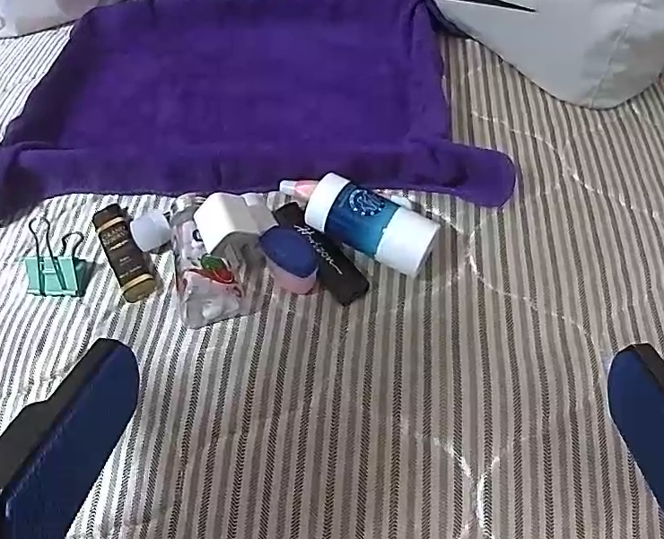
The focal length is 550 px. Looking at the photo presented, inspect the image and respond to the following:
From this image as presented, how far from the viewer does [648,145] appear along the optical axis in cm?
37.3

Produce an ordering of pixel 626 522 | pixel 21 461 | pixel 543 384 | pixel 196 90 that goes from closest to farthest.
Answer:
pixel 21 461 < pixel 626 522 < pixel 543 384 < pixel 196 90

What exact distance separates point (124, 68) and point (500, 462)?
44.1 cm

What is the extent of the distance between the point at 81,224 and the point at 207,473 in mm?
206

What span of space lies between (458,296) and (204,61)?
30.5 centimetres

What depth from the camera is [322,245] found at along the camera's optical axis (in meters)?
0.336

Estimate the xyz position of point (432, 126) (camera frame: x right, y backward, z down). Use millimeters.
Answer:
(65, -346, -92)

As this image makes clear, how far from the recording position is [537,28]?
36.8 cm

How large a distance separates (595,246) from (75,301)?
13.46 inches

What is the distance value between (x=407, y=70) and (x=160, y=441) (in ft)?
1.089

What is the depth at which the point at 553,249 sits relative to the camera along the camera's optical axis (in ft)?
1.091

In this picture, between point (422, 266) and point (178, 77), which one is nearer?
point (422, 266)

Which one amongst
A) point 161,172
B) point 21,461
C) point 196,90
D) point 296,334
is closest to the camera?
point 21,461

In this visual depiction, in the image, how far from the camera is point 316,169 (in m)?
0.353

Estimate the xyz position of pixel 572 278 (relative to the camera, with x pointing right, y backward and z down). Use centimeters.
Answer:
(14.7, -32.0, 0.9)

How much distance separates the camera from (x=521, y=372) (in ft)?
0.958

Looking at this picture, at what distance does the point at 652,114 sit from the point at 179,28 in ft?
1.437

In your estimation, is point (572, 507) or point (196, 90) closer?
point (572, 507)

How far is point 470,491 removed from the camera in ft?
0.853

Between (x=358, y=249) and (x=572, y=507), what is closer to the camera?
(x=572, y=507)

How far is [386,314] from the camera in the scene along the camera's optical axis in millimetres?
320

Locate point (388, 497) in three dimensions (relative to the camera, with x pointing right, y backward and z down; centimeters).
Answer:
(2.6, -26.3, 11.7)

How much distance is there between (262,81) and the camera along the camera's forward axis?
0.433 metres
